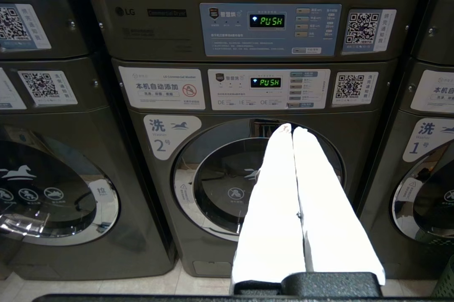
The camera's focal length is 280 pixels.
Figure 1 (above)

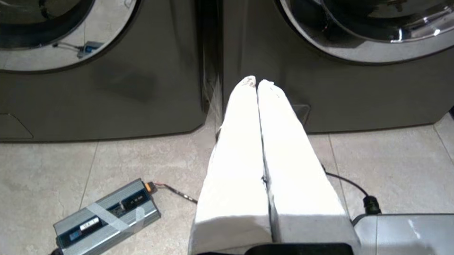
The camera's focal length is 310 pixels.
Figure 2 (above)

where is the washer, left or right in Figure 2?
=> right
